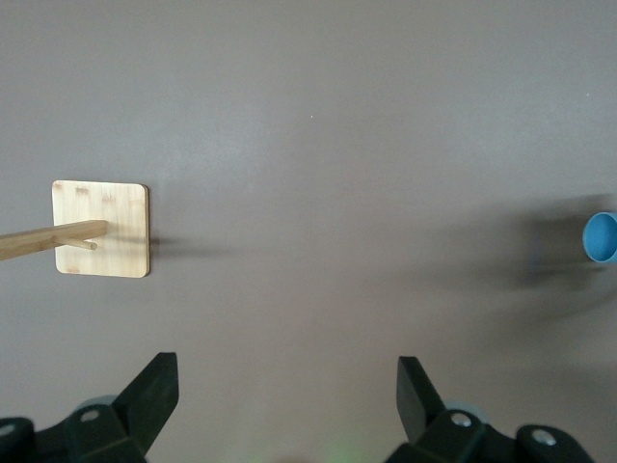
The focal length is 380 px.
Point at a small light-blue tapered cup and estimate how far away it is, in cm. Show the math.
Pixel: (601, 229)
Endpoints: (599, 212), (599, 262)
Size in pixels = 262 - 212 = 50 px
Actual size: about 7.6 cm
Distance from the camera = focal length * actual size / size in pixels = 380 * 7.6 / 50 = 57.8 cm
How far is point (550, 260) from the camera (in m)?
0.617
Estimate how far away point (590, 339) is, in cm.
63.3
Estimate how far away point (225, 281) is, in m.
0.644
